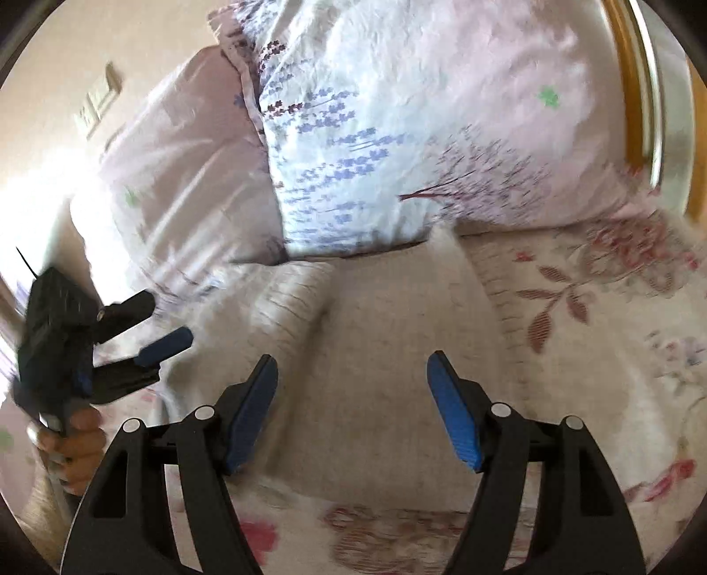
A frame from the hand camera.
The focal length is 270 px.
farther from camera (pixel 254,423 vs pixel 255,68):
Pixel 255,68.
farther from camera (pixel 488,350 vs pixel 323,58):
Pixel 323,58.
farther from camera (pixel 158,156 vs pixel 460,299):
Pixel 158,156.
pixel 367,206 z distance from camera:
248 mm.
